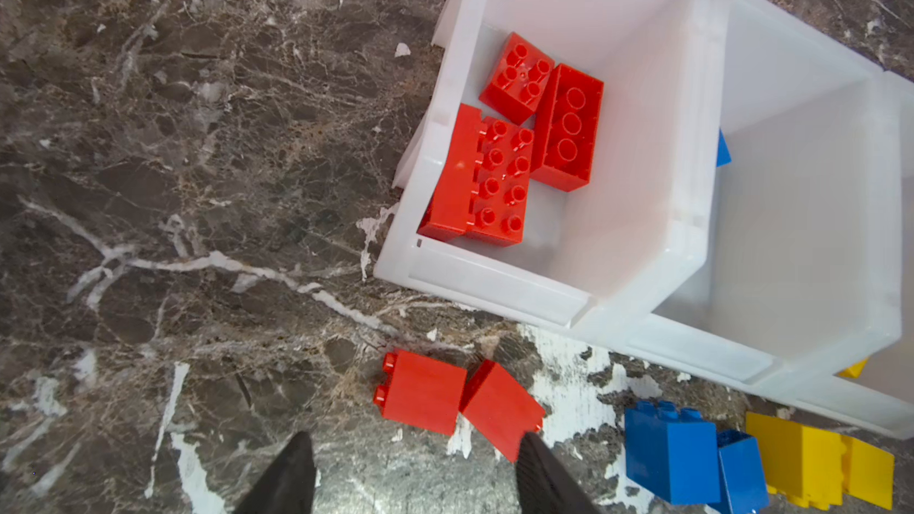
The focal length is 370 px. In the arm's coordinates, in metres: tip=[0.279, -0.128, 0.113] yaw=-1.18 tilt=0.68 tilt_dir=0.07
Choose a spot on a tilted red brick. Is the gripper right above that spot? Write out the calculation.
Tilted red brick: pixel (499, 404)
Spot straight below the gripper: (361, 381)
Gap right in the picture ≈ 0.071 m
Gap up in the picture ≈ -0.011 m
Picture right, in the arm's axes = (cos(yaw), sin(yaw)) = (cos(-1.18), sin(-1.18)) = (0.381, -0.925)
Picture up, in the arm's axes = (-sin(yaw), cos(yaw)) = (0.925, 0.381)
Move = gap right × picture right + gap up × picture up = 0.071 × (0.381, -0.925) + (-0.011) × (0.925, 0.381) = (0.017, -0.070) m
Goal = tip + move = (0.279, -0.128) + (0.017, -0.070) = (0.296, -0.198) m
Length of the move = √(0.017² + (-0.070)²) = 0.072 m
Lined up (within 0.02 m)? 0.072 ≥ 0.02, so no
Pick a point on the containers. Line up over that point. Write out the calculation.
Containers: pixel (487, 285)
Spot straight below the gripper: (361, 381)
Gap right in the picture ≈ 0.055 m
Gap up in the picture ≈ 0.046 m
Picture right, in the arm's axes = (cos(yaw), sin(yaw)) = (cos(-1.18), sin(-1.18)) = (0.381, -0.925)
Picture up, in the arm's axes = (-sin(yaw), cos(yaw)) = (0.925, 0.381)
Move = gap right × picture right + gap up × picture up = 0.055 × (0.381, -0.925) + 0.046 × (0.925, 0.381) = (0.064, -0.033) m
Goal = tip + move = (0.279, -0.128) + (0.064, -0.033) = (0.343, -0.161) m
Length of the move = √(0.064² + (-0.033)²) = 0.072 m
Lined up to begin with (within 0.02 m)? 0.072 ≥ 0.02, so no
